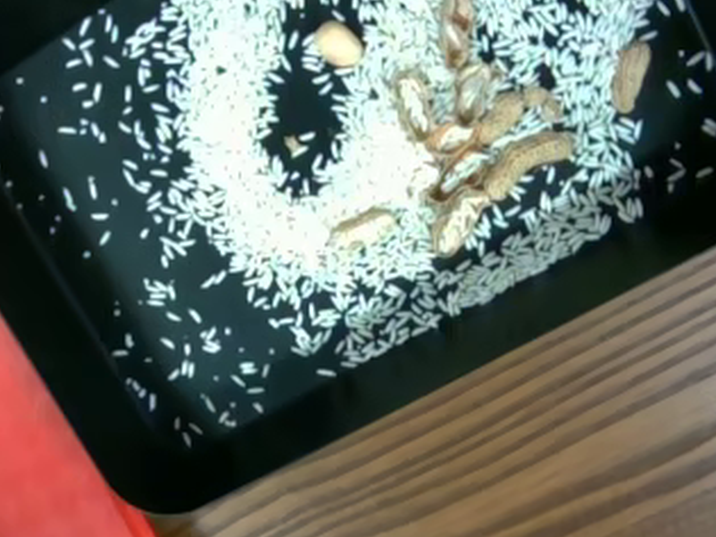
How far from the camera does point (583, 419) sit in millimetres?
299

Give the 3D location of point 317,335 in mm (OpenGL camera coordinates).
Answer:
(-17, -26, -288)

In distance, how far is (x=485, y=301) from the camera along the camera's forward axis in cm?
28.9

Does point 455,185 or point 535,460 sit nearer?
point 455,185

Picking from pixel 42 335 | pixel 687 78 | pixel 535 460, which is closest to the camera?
pixel 42 335

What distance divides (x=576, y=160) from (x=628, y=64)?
3.6cm

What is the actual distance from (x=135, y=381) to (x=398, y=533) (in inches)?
4.94

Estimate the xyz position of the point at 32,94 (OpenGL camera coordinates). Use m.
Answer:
(-0.124, 0.067, -0.272)

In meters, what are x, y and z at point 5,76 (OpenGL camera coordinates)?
(-0.135, 0.074, -0.270)

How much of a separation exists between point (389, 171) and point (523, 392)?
10.1cm

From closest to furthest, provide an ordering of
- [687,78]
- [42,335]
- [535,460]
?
[42,335], [687,78], [535,460]

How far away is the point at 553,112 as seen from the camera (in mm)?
278

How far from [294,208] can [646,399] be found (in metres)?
0.15

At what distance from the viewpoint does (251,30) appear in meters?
0.27

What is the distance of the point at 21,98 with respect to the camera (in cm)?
27.2

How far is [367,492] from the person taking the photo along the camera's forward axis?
0.987 ft

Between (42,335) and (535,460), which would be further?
(535,460)

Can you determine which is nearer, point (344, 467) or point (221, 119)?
point (221, 119)

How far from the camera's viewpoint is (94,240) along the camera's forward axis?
0.919 ft

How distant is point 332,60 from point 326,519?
182 mm

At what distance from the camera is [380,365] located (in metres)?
0.29

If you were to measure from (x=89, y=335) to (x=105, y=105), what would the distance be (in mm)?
90

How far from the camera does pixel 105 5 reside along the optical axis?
26.8cm
